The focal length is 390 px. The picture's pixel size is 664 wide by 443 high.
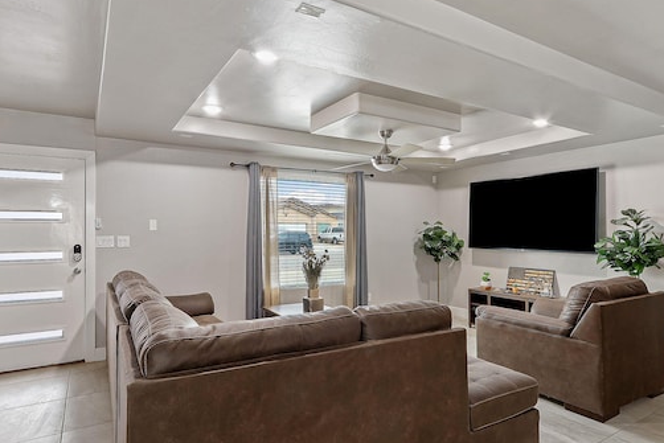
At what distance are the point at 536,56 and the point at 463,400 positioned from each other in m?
2.17

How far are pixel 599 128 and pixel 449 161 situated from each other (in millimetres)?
1487

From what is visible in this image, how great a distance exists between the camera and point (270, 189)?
5377 millimetres

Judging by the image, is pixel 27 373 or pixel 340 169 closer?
pixel 27 373

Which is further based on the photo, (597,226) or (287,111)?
(597,226)

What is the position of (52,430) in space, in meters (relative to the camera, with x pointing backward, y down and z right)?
(-2.66, 1.45, -1.95)

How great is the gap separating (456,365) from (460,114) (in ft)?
9.90

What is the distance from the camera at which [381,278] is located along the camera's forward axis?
21.1 ft

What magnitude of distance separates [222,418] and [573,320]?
9.00 ft

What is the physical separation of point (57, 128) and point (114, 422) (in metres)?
3.12

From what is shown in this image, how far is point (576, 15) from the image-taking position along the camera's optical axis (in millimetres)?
2301

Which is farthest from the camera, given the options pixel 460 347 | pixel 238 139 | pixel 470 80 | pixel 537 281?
pixel 537 281

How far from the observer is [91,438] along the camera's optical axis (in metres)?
2.57

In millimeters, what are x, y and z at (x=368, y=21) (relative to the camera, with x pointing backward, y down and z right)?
(-1963, -993, 177)

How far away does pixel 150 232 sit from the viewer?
4.55 metres

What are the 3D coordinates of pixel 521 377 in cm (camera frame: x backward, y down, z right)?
(-245, 95, 115)

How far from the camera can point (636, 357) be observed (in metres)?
3.16

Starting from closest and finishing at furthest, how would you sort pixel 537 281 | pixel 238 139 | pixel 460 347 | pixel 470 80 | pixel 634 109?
pixel 460 347 → pixel 470 80 → pixel 634 109 → pixel 238 139 → pixel 537 281

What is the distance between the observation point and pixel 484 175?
6252mm

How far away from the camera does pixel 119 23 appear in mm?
1890

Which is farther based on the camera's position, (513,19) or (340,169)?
(340,169)

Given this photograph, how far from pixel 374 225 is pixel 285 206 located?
1.62 metres

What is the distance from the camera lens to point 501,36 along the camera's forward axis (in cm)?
242
